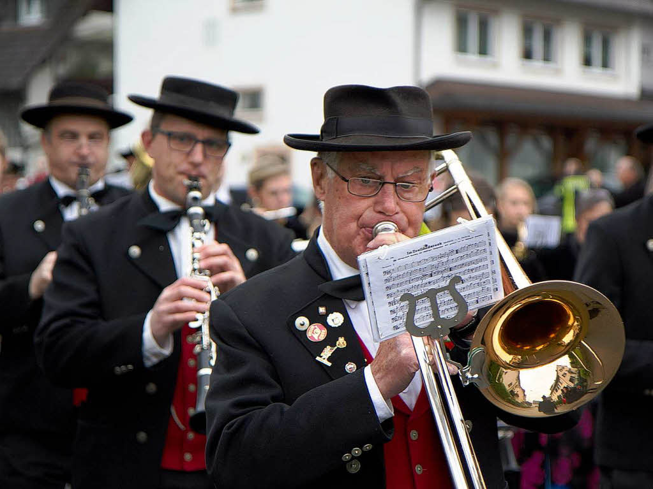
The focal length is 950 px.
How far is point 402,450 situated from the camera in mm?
2805

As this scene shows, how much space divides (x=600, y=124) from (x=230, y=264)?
2496cm

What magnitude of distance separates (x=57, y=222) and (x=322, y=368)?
9.11 feet

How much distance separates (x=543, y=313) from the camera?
113 inches

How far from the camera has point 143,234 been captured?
4.25 m

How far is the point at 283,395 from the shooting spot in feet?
9.20

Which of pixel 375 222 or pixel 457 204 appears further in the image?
pixel 457 204

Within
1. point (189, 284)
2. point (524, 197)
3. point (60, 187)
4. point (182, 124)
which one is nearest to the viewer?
point (189, 284)

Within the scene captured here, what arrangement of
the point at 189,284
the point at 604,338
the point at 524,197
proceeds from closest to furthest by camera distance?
the point at 604,338
the point at 189,284
the point at 524,197

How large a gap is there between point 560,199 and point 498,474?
883 cm

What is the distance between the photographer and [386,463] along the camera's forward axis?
2783 mm

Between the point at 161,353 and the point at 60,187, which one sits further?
the point at 60,187

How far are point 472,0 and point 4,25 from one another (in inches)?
852

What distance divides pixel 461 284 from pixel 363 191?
60 centimetres

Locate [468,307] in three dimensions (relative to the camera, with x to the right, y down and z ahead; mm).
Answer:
(368, 164, 2453)

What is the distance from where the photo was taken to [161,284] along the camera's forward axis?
4.13m

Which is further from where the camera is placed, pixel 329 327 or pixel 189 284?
pixel 189 284

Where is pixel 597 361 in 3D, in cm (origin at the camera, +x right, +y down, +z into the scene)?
(80, 35, 281)

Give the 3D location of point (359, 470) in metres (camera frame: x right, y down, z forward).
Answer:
(0.10, 0.65, 2.71)

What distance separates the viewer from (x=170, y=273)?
4.18 m

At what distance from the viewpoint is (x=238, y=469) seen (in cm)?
263

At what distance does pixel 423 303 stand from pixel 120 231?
7.26 ft

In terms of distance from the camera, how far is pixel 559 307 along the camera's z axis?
2811 mm
